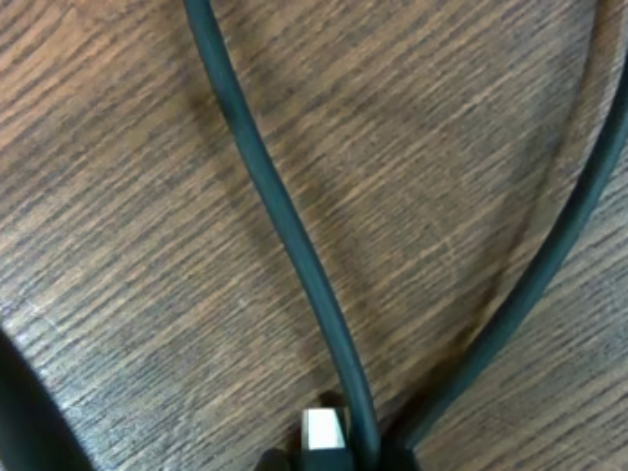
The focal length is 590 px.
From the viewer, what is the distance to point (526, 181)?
0.311ft

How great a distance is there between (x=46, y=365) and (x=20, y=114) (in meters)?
0.042

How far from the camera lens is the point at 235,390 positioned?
9.7cm

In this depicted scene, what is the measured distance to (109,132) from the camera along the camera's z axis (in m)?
0.099

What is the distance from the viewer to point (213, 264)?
9.8cm

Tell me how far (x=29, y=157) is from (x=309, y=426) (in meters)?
0.064

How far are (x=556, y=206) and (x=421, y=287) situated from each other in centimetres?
2.6

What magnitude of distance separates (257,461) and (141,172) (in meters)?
0.052

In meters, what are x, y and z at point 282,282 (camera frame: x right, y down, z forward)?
(-0.005, 0.008, 0.097)

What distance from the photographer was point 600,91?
9.4cm

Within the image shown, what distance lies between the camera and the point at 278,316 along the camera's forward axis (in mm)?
97

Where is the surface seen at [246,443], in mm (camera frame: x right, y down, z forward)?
(-11, 35, 97)

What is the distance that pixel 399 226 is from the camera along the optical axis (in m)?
0.096

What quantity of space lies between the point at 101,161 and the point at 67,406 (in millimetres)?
42

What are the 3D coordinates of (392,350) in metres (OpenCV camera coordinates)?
(0.013, 0.019, 0.096)

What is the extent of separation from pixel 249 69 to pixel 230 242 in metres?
0.029

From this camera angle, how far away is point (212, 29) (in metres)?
0.097

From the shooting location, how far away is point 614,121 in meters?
0.092
